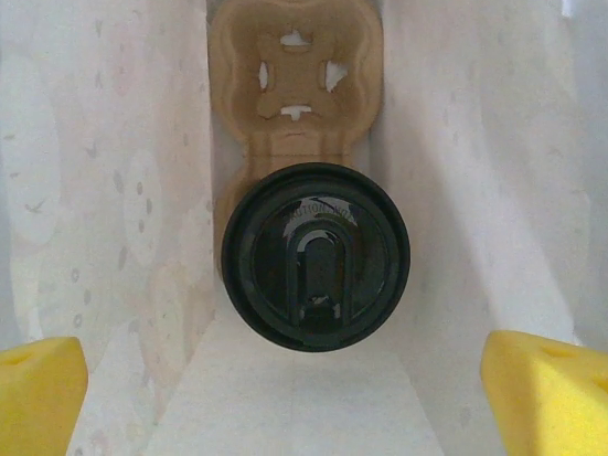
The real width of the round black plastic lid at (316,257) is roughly 84 mm.
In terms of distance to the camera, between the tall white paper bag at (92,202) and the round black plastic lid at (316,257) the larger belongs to the round black plastic lid.
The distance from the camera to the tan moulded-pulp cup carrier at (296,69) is 310 mm.
